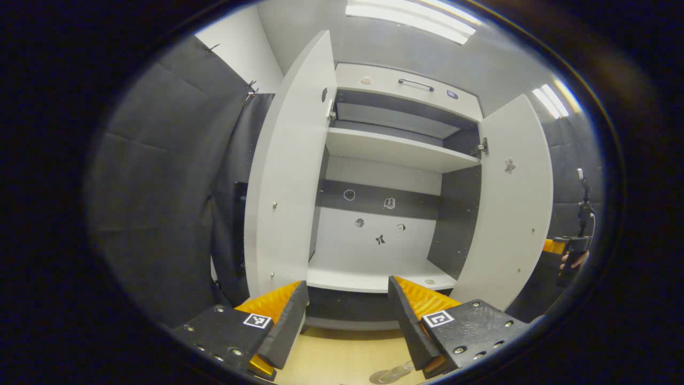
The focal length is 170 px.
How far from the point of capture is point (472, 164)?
0.449 m

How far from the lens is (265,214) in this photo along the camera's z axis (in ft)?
0.540

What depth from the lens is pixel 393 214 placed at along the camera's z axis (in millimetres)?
667

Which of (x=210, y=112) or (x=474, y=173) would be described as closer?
(x=474, y=173)

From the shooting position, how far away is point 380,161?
0.672 meters

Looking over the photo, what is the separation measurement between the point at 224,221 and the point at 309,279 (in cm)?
70.2

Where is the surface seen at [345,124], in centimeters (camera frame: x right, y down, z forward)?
(1.3, -34.9, 67.8)

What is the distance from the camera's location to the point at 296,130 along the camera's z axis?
0.689 feet

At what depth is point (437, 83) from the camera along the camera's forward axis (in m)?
0.406

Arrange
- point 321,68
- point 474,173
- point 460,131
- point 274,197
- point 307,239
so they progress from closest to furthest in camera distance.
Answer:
point 274,197 → point 321,68 → point 307,239 → point 474,173 → point 460,131

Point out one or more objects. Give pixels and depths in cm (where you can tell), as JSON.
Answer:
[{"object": "handle", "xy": [417, 83], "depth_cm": 40.1}, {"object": "clear bottle", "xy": [393, 374]}, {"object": "white cabinet", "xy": [395, 150], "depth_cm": 50.7}]

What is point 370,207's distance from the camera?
2.199 feet

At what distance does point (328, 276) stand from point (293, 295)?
1.272ft

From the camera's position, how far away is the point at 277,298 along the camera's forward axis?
0.341 ft

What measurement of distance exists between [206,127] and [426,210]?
48.85 inches

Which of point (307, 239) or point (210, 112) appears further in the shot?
point (210, 112)

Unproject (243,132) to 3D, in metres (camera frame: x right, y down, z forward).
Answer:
(-0.649, -0.470, 0.912)

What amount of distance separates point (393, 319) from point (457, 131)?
86.3cm
